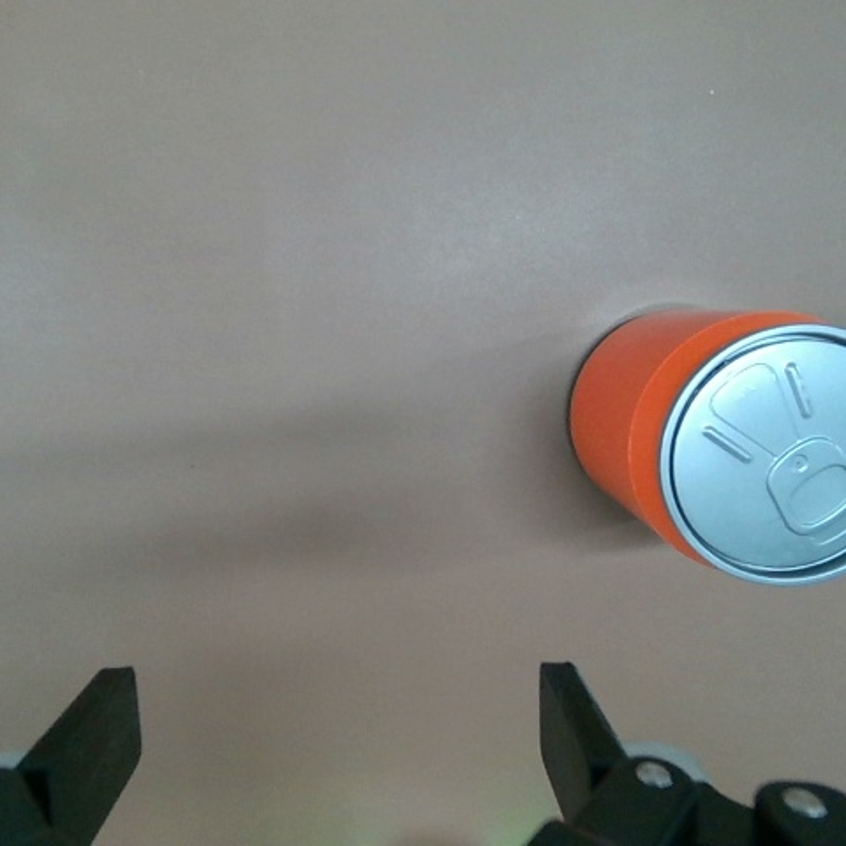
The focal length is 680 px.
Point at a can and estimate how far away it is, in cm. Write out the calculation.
Position in the image: (762, 436)
Edges: (700, 562), (798, 312)
Size in pixels = sqrt((798 - 700)^2 + (562 - 312)^2) = 269 px
Physical size ≈ 16.6 cm
Distance from the camera = focal length * physical size / size in pixels = 680 * 16.6 / 269 = 42.0 cm
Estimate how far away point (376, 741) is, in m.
0.69
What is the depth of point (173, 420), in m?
0.64
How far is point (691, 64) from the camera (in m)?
0.57
